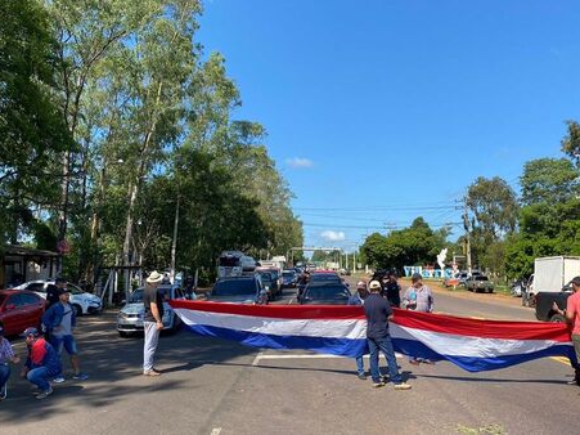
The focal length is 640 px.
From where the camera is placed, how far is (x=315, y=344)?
11689mm

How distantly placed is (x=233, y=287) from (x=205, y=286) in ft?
130

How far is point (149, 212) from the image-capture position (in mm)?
41128

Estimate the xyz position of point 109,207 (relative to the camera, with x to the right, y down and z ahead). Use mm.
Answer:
(-9735, -520, 34345)

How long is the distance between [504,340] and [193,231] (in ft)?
116

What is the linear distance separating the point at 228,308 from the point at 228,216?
36644 mm

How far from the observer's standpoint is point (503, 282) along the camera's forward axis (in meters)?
78.0

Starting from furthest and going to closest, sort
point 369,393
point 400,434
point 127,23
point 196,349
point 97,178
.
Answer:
point 97,178, point 127,23, point 196,349, point 369,393, point 400,434

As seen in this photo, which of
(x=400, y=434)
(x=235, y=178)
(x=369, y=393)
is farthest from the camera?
(x=235, y=178)

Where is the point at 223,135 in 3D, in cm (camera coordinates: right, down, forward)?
(-523, -637, 4964)

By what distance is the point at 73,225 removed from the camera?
34526mm

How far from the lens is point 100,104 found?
39.6 m

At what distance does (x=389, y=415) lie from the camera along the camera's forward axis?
7.96 metres

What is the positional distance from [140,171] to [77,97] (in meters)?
6.51

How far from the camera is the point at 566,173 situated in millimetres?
66653

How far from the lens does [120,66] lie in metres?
34.6

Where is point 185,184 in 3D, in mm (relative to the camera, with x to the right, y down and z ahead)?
(-6647, -2090, 40542)

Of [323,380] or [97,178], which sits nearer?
[323,380]

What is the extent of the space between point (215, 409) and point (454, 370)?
533cm

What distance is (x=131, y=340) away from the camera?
17393 mm

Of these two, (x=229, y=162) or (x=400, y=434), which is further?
(x=229, y=162)

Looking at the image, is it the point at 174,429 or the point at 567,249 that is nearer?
the point at 174,429

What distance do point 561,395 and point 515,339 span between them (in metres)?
1.38
